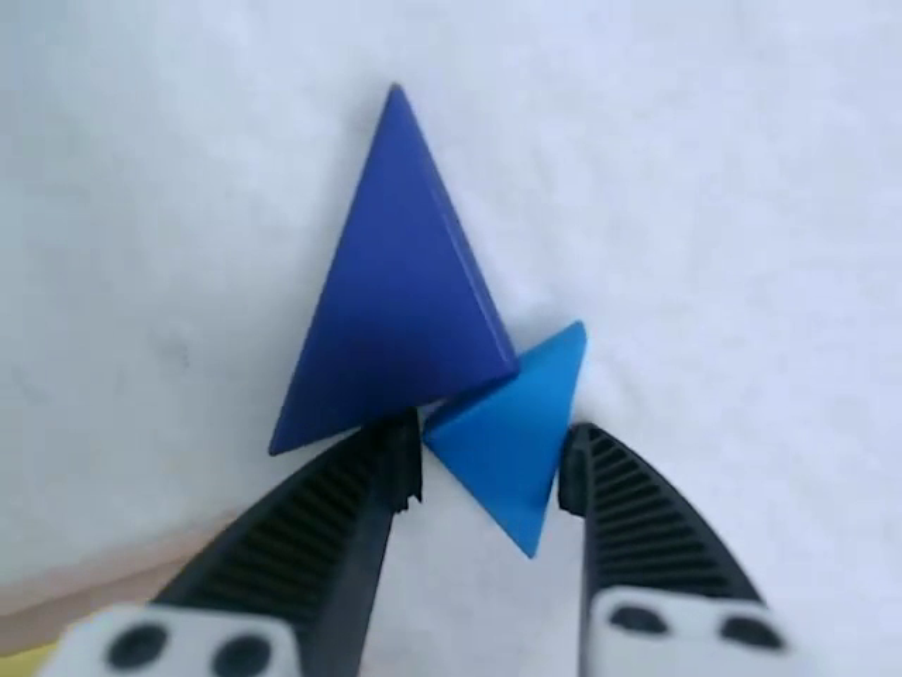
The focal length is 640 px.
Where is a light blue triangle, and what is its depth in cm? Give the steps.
Pixel: (515, 425)
Endpoints: (438, 410), (562, 442)
Apparent span = √((562 - 438)² + (442 - 410)²) = 128 px
Actual span ≈ 2.4 cm
Distance = focal length · actual span / apparent span = 640 · 2.4 / 128 = 12.0 cm
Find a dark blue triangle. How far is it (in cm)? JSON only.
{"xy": [400, 289], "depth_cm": 11.2}
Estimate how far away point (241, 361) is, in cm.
12.7
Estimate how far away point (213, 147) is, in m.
0.11
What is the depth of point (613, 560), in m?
0.09
